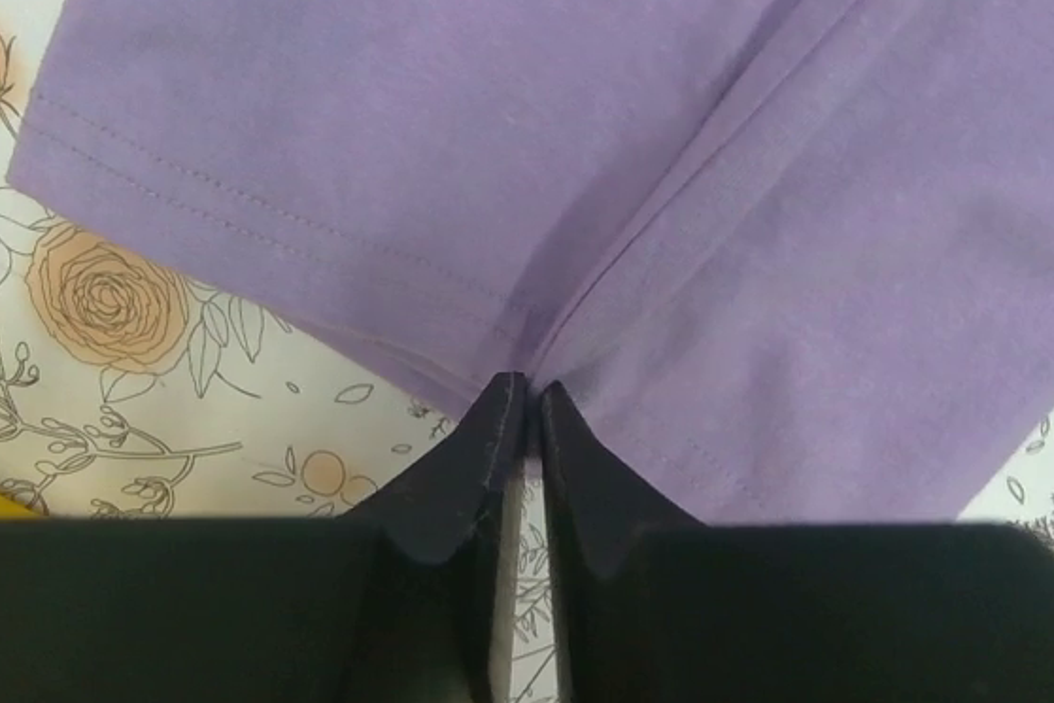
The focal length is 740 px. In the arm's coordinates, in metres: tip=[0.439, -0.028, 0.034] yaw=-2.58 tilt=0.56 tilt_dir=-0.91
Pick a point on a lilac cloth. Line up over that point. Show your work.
Lilac cloth: at (758, 144)
Where the gripper would land: (531, 372)
Gap right in the picture: about 0.044 m
Gap up in the picture: about 0.049 m
Picture right, in the arm's axes = (cos(yaw), sin(yaw)) = (cos(-2.58), sin(-2.58)) = (-0.846, -0.533)
Picture up, in the arm's axes = (-sin(yaw), cos(yaw)) = (0.533, -0.846)
Move = gap right * picture right + gap up * picture up = 0.044 * (-0.846, -0.533) + 0.049 * (0.533, -0.846) = (-0.011, -0.065) m
Target = tip + move = (0.439, -0.028) + (-0.011, -0.065) = (0.428, -0.093) m
Length of the move = sqrt((-0.011)^2 + (-0.065)^2) = 0.066 m
Lined up before the move (within 0.02 m)? 0.066 >= 0.02, so no
